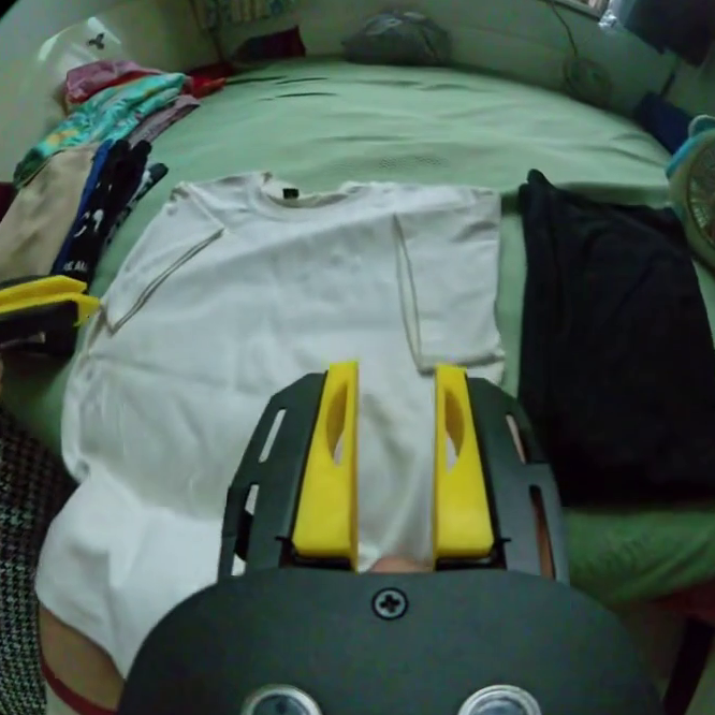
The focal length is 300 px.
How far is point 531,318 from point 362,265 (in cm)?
18.4

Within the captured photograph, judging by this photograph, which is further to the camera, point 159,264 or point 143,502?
point 159,264

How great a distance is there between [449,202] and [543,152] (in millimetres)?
357

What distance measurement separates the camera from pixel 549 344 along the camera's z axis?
24.7 cm

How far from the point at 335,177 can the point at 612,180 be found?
49.4 centimetres

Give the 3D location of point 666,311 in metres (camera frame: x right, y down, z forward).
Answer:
(0.369, -0.065, 0.238)

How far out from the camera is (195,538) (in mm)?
219

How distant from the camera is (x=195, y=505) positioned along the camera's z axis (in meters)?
0.233

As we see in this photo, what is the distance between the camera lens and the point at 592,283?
0.268m

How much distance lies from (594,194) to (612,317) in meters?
0.276

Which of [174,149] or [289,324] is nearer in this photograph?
[289,324]

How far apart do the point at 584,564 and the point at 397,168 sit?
1.840 ft

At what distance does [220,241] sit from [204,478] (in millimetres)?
289

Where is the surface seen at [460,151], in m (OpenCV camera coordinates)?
(0.166, -0.362, 0.438)

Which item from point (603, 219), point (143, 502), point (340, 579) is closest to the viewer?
point (340, 579)

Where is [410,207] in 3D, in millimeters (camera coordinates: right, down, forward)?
(60, -182, 338)

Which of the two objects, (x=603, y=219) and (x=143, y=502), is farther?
(x=603, y=219)

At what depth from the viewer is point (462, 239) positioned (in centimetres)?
31.4

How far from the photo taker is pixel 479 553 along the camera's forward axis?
55 millimetres

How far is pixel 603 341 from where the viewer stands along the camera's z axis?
23.8 cm

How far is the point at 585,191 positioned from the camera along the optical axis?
1.166 ft

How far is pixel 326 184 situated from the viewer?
0.412 m

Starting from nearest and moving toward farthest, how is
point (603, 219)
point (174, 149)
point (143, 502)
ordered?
point (143, 502) < point (603, 219) < point (174, 149)
